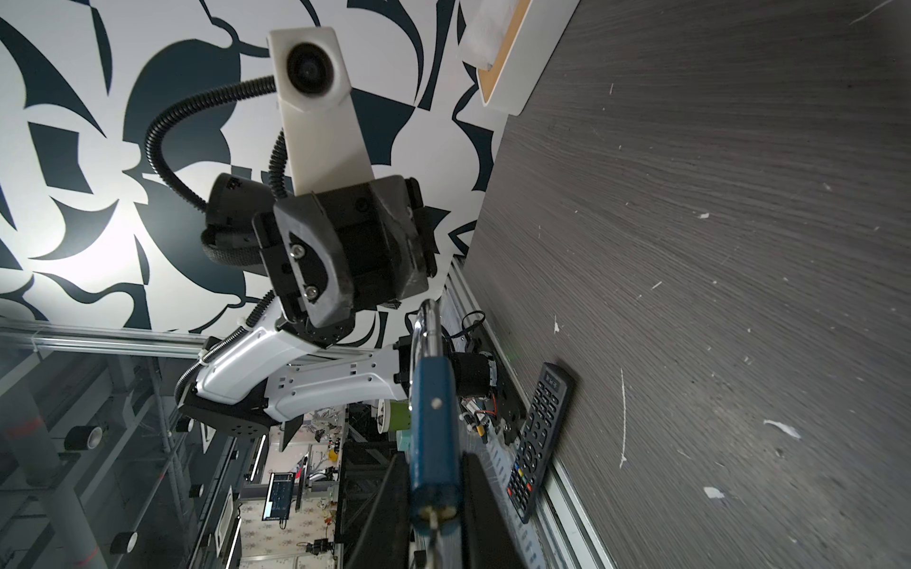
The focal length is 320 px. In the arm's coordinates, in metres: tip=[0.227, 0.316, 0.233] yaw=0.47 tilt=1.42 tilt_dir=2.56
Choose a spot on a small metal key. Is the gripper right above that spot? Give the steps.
Small metal key: pixel (433, 521)
Spot straight below the gripper: (867, 480)
Gap right in the picture ≈ 0.025 m, after correcting for the viewing angle (in raw pixels, the point is left of the landing spot)
Gap up in the picture ≈ -0.011 m
Picture right, in the arm's axes = (cos(yaw), sin(yaw)) = (cos(0.47), sin(0.47)) = (0.892, 0.453)
Picture up, in the arm's axes = (-sin(yaw), cos(yaw)) = (-0.453, 0.892)
Move = gap right × picture right + gap up × picture up = 0.025 × (0.892, 0.453) + (-0.011) × (-0.453, 0.892) = (0.027, 0.002) m
Goal = tip + move = (0.227, 0.316) + (0.027, 0.002) = (0.254, 0.318) m
Length of the move = √(0.027² + 0.002²) = 0.027 m
Lined up (within 0.02 m)? 0.027 ≥ 0.02, so no
